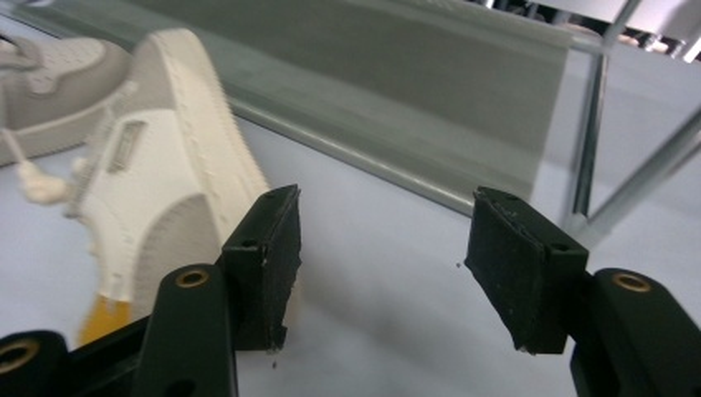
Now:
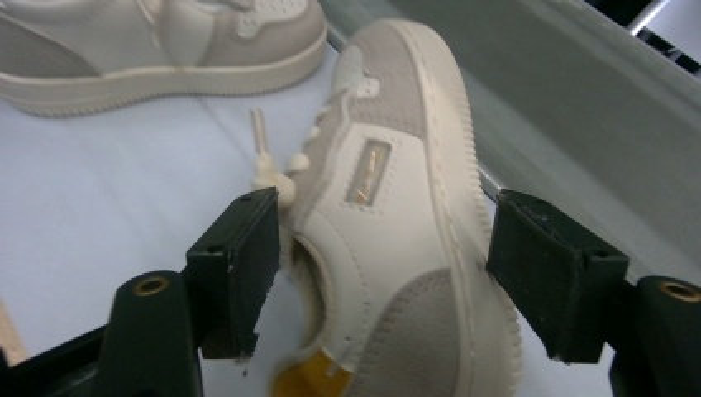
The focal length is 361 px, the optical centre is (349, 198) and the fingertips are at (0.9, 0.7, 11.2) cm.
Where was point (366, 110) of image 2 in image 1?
[126, 104]
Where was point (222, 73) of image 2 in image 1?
[38, 132]
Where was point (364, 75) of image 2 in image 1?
[128, 80]
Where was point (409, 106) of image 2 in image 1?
[158, 88]
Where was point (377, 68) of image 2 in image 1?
[137, 71]
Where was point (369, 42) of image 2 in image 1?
[136, 56]
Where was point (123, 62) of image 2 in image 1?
out of view
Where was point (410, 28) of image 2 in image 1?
[162, 33]
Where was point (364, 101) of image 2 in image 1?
[125, 99]
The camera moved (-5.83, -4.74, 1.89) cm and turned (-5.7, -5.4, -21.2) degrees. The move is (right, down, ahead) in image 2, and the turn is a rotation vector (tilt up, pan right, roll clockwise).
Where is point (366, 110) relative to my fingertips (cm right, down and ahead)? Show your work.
Same point in image 1: (126, 104)
Lens distortion: small
With the camera's turn undone = (126, 104) rotated by (5.7, 5.4, 21.2) degrees = (216, 2)
Disparity in x = 216 − 366 = -150 px
Pixels from centre = 216 − 349 = -133 px
Depth = (focal length × move right − pixels from centre × move ahead) / disparity = (361 × (-5.83) − (-133) × 1.89) / (-150) = (-2104.63 − (-251.37)) / (-150) = -1853.26 / (-150) = 12.4 cm
Right of the camera = (x − centre x) × depth / focal length = (366 − 349) × 12.4 / 361 = 0.6 cm
Down from the camera = (y − centre y) × depth / focal length = (110 − 198) × 12.4 / 361 = -3.0 cm
From the fingertips = (right, down, depth) − fingertips = (0.6, -3.0, 12.4) − (0.9, 0.7, 11.2) = (-0.3, -3.7, 1.2) cm
Between the fingers? no
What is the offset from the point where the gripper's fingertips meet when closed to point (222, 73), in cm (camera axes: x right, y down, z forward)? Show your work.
Same point in image 1: (38, 132)
Lens distortion: small
With the camera's turn undone = (38, 132) rotated by (5.7, 5.4, 21.2) degrees = (131, 1)
Disparity in x = 131 − 222 = -91 px
Pixels from centre = 131 − 349 = -218 px
Depth = (focal length × move right − pixels from centre × move ahead) / disparity = (361 × (-5.83) − (-218) × 1.89) / (-91) = (-2104.63 − (-412.02)) / (-91) = -1692.61 / (-91) = 18.6 cm
Right of the camera = (x − centre x) × depth / focal length = (222 − 349) × 18.6 / 361 = -6.5 cm
Down from the camera = (y − centre y) × depth / focal length = (73 − 198) × 18.6 / 361 = -6.4 cm
From the fingertips = (right, down, depth) − fingertips = (-6.5, -6.4, 18.6) − (0.9, 0.7, 11.2) = (-7.4, -7.1, 7.4) cm
Between the fingers? no
